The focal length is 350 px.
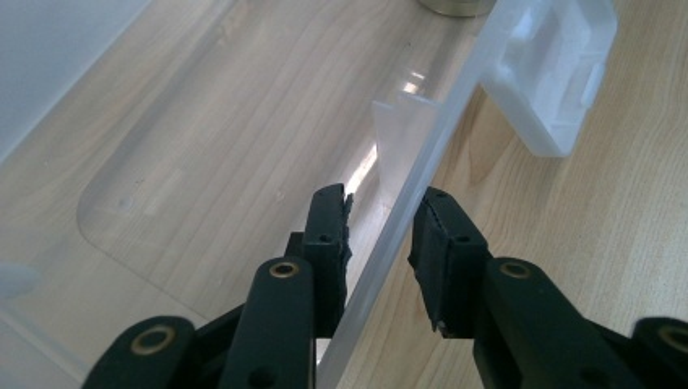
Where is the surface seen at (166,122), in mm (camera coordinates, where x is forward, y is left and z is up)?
(216, 110, 44)

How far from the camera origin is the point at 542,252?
0.551 feet

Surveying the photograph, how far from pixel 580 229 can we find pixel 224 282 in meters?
0.178

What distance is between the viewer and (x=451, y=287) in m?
0.076

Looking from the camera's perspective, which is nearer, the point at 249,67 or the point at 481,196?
the point at 481,196

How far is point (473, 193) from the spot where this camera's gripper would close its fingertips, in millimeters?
88

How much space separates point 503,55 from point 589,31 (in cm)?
7.4

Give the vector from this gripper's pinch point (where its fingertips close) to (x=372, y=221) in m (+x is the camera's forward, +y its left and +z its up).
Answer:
(0.068, -0.005, -0.006)

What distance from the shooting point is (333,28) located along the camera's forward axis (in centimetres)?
22.5

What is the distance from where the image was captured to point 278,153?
0.656ft

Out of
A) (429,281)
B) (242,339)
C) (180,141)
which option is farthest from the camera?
(180,141)

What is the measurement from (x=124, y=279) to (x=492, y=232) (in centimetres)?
19.2

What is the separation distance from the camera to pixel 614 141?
182 millimetres

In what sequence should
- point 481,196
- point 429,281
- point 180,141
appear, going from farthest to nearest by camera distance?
point 180,141
point 481,196
point 429,281

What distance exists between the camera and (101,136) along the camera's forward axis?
0.218 meters

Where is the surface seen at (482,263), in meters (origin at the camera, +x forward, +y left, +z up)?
(0.074, -0.029, -0.015)

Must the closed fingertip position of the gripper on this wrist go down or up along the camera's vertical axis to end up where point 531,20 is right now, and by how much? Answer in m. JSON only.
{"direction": "up", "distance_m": 0.056}

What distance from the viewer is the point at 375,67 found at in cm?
21.1

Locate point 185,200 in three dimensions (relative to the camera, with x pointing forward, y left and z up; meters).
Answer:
(0.197, 0.089, -0.003)

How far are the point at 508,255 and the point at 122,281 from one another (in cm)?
19.8

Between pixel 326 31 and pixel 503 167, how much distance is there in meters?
0.137

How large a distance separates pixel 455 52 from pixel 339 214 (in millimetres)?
164

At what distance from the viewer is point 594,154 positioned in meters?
0.180

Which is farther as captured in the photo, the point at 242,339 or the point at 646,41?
the point at 646,41

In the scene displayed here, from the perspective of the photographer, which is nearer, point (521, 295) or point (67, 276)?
point (521, 295)

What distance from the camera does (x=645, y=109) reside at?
0.608 feet

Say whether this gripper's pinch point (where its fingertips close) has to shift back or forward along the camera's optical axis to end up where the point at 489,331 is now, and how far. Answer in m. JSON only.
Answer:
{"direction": "back", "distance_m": 0.044}
